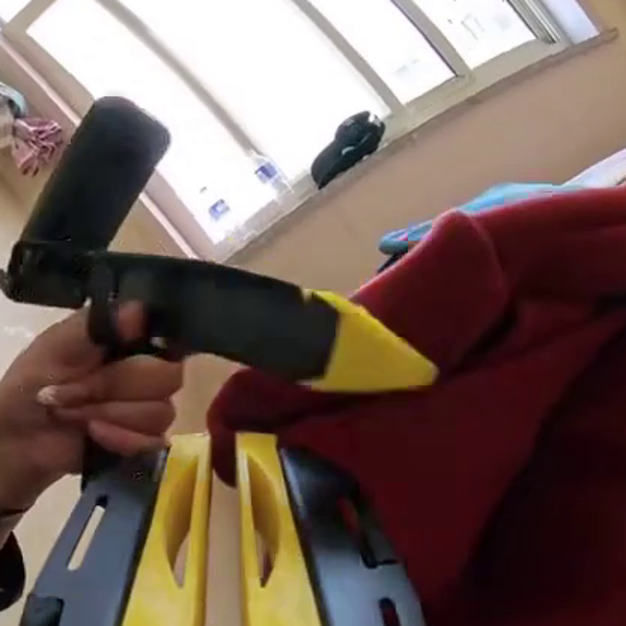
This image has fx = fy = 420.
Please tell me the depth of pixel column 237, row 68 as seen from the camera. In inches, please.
67.8 in
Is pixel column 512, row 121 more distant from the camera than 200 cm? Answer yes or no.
no
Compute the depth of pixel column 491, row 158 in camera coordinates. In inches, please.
65.9 in
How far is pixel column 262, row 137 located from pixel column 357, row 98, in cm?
43.1 cm
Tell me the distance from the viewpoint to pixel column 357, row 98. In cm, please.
176.3 cm
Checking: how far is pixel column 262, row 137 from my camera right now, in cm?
178.9 cm
